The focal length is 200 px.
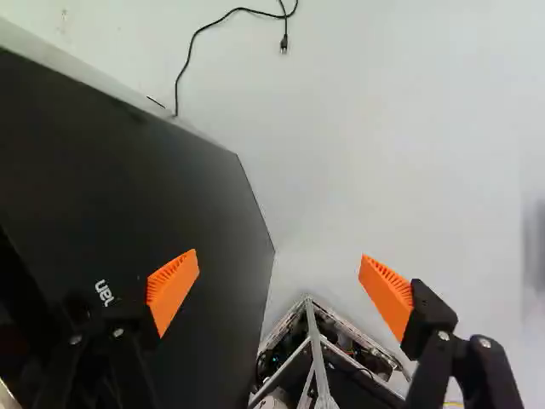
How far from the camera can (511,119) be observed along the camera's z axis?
2.703ft

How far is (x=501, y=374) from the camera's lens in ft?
0.27

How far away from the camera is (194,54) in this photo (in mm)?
827

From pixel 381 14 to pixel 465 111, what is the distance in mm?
516

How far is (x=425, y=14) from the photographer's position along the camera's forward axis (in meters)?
0.77

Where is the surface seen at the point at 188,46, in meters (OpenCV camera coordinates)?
(-0.378, -0.687, 0.823)

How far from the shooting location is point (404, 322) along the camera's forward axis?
119 mm

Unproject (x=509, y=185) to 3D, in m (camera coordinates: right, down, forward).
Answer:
(1.012, -0.126, 0.874)

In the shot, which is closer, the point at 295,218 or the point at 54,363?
the point at 54,363

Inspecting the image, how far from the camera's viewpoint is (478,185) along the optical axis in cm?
87.8

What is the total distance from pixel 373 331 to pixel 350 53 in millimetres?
1229

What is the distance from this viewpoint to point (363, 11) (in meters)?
0.78

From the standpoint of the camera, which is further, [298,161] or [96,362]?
[298,161]

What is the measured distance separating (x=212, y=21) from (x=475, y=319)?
5.833 feet

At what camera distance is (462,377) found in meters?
0.10

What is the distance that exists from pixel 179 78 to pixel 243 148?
15.43 inches

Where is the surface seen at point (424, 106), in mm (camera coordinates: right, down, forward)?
(592, -440, 829)

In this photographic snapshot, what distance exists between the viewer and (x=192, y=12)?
2.627 ft

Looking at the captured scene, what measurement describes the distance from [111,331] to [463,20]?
133.3 cm

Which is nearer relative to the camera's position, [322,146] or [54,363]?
[54,363]

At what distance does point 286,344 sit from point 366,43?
4.250ft
